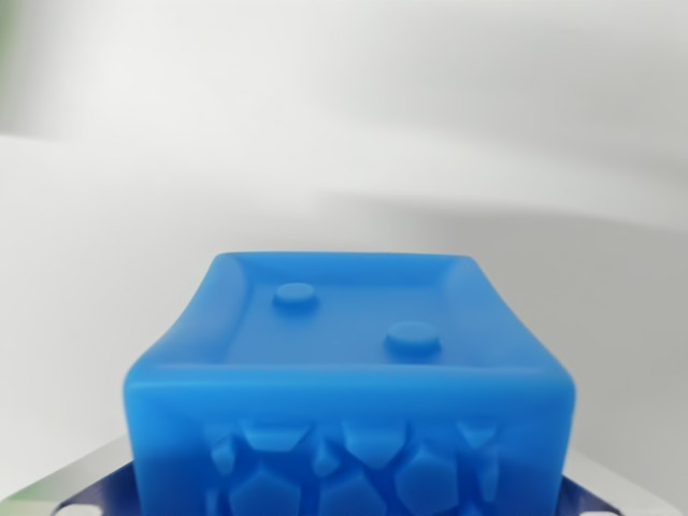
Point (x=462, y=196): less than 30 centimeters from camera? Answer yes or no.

Yes

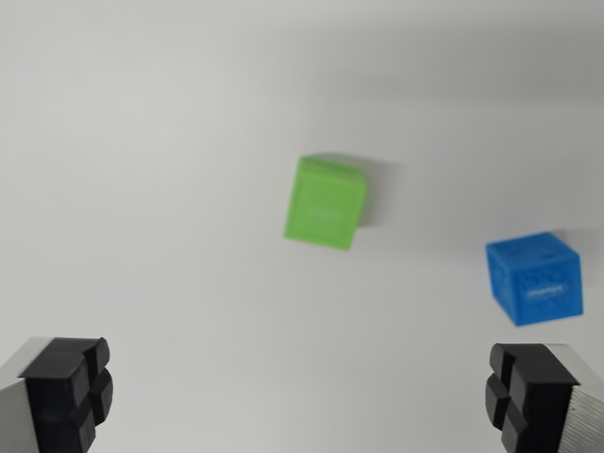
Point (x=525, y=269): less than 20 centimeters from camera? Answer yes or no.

No

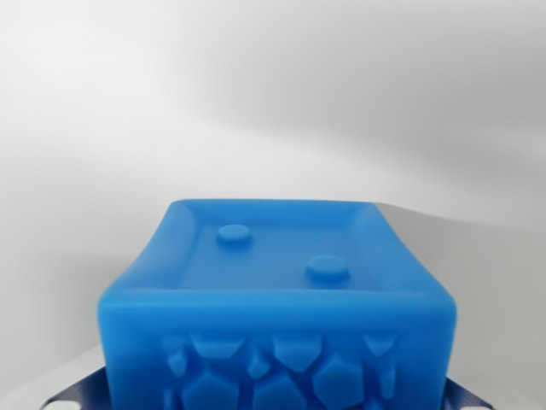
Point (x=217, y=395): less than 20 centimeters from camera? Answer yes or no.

Yes

